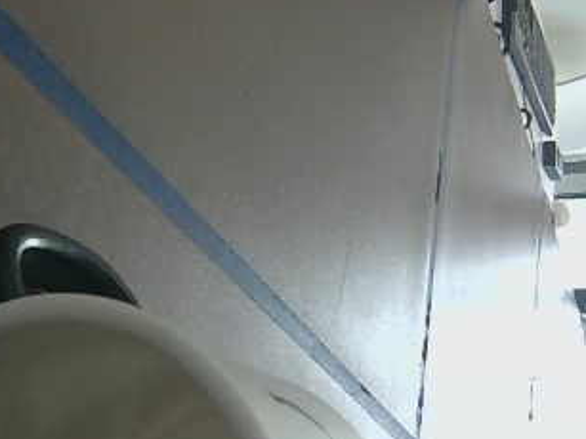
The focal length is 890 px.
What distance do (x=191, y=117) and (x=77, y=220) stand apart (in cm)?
7.5

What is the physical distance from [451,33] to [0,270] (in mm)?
511

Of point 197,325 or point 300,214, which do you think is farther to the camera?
point 300,214

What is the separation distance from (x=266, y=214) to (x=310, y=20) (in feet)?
0.34

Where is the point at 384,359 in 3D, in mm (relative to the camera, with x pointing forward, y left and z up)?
(475, -48, -74)

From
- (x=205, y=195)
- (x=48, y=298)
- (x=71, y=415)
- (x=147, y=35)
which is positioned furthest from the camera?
(x=205, y=195)

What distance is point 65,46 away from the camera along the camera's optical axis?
0.23 metres

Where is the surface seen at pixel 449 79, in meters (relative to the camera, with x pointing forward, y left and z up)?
(0.635, -0.107, 0.097)

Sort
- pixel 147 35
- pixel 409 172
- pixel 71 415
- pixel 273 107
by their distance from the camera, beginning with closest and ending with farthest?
pixel 71 415
pixel 147 35
pixel 273 107
pixel 409 172

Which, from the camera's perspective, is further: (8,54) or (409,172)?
(409,172)

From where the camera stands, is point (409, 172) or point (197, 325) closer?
point (197, 325)

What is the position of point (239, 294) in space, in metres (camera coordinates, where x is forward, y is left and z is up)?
(0.319, 0.019, -0.027)

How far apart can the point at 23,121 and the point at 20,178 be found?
1.4 centimetres

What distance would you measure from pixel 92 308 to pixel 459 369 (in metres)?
0.50

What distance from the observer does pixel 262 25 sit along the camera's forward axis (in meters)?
0.35

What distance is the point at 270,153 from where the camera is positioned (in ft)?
1.15

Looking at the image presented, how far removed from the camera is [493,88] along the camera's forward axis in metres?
0.78

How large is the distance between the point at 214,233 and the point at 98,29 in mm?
87

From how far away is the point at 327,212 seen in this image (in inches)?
16.04

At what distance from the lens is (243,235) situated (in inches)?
12.78

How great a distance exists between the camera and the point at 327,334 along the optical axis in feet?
1.30

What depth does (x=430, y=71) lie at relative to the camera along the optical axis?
1.939 feet

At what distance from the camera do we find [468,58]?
27.30 inches
